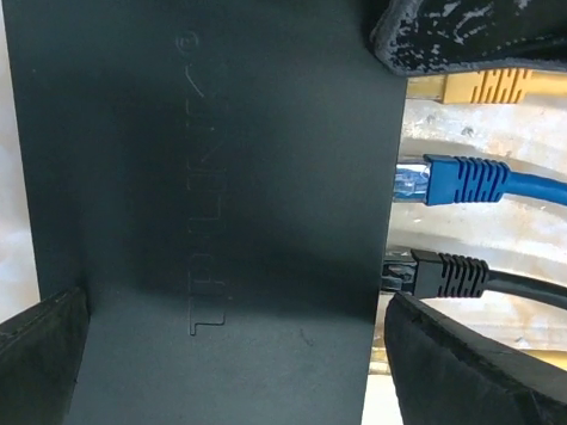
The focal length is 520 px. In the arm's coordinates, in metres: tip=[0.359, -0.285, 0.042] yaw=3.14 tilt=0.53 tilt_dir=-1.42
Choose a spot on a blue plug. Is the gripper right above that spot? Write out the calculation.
Blue plug: pixel (450, 178)
Spot straight below the gripper: (230, 304)
Error right in the picture ≈ 0.060 m
Error up in the picture ≈ 0.036 m
Picture right, in the arm's axes = (cos(yaw), sin(yaw)) = (cos(3.14), sin(3.14)) = (-1.000, 0.002)
Picture up, in the arm's axes = (-sin(yaw), cos(yaw)) = (-0.002, -1.000)
Move = error right * picture right + error up * picture up = 0.060 * (-1.000, 0.002) + 0.036 * (-0.002, -1.000) = (-0.060, -0.036) m
Target = tip + move = (0.359, -0.285) + (-0.060, -0.036) = (0.299, -0.321) m
Distance to move = sqrt((-0.060)^2 + (-0.036)^2) = 0.070 m
Lined up (within 0.02 m)? 0.070 >= 0.02, so no
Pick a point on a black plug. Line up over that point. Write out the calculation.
Black plug: pixel (447, 275)
Spot straight below the gripper: (230, 304)
Error right in the picture ≈ 0.063 m
Error up in the picture ≈ 0.007 m
Picture right, in the arm's axes = (cos(yaw), sin(yaw)) = (cos(3.14), sin(3.14)) = (-1.000, 0.002)
Picture up, in the arm's axes = (-sin(yaw), cos(yaw)) = (-0.002, -1.000)
Move = error right * picture right + error up * picture up = 0.063 * (-1.000, 0.002) + 0.007 * (-0.002, -1.000) = (-0.063, -0.007) m
Target = tip + move = (0.359, -0.285) + (-0.063, -0.007) = (0.296, -0.292) m
Distance to move = sqrt((-0.063)^2 + (-0.007)^2) = 0.063 m
Lined up before the move (within 0.02 m)? 0.063 >= 0.02, so no
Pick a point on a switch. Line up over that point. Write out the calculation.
Switch: pixel (192, 191)
Spot straight below the gripper: (230, 304)
Error right in the picture ≈ -0.010 m
Error up in the picture ≈ 0.034 m
Picture right, in the arm's axes = (cos(yaw), sin(yaw)) = (cos(3.14), sin(3.14)) = (-1.000, 0.002)
Picture up, in the arm's axes = (-sin(yaw), cos(yaw)) = (-0.002, -1.000)
Move = error right * picture right + error up * picture up = -0.010 * (-1.000, 0.002) + 0.034 * (-0.002, -1.000) = (0.010, -0.034) m
Target = tip + move = (0.359, -0.285) + (0.010, -0.034) = (0.369, -0.319) m
Distance to move = sqrt(0.010^2 + (-0.034)^2) = 0.035 m
Lined up before the move (within 0.02 m)? 0.035 >= 0.02, so no
